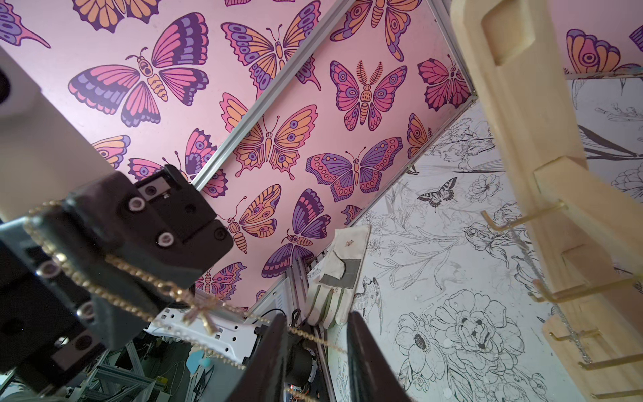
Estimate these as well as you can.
1. which direction does the pale wooden ladder stand @ x=583, y=219 have to move sideways to be centered in the pic?
left
2. State whether the fingertips appear to the right or left of the gold hook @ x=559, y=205 in the image.
left
3. which vertical way in the frame should the gripper move to stay clear of the gold hook?
down
